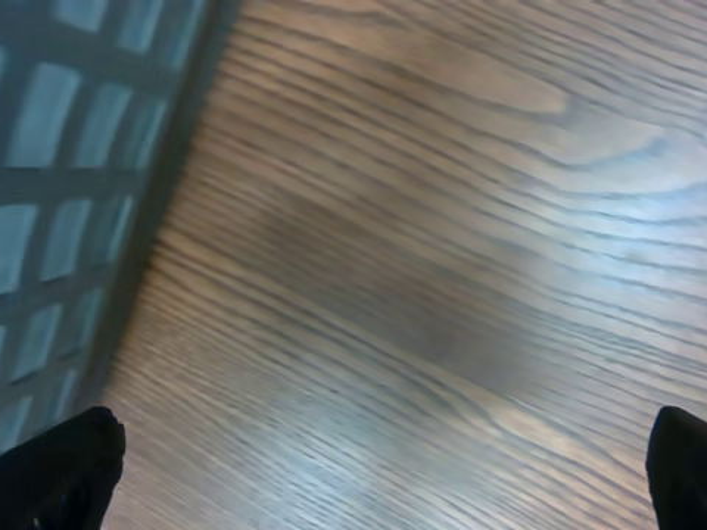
(1) Looking at this photo, what's the depth of pixel (473, 414)?
[A] 0.517 meters
[B] 0.207 meters
[C] 0.131 meters
[D] 0.327 meters
Solution: [B]
(2) What is the depth value of pixel (617, 274)?
[A] 0.294 meters
[B] 0.188 meters
[C] 0.460 meters
Solution: [B]
(3) nearer the camera? pixel (187, 298) or pixel (448, 99)
[A] pixel (187, 298)
[B] pixel (448, 99)
Solution: [B]
(4) How far is it from pixel (448, 99) over to pixel (479, 172)?
[A] 0.202 meters
[B] 0.110 meters
[C] 0.033 meters
[D] 0.060 meters
Solution: [C]
(5) Report the depth value at pixel (597, 287).
[A] 0.371 meters
[B] 0.190 meters
Solution: [B]
(6) Tell me how far into the scene pixel (653, 177) sits, measured from the camera.
[A] 0.180 meters
[B] 0.107 meters
Solution: [A]
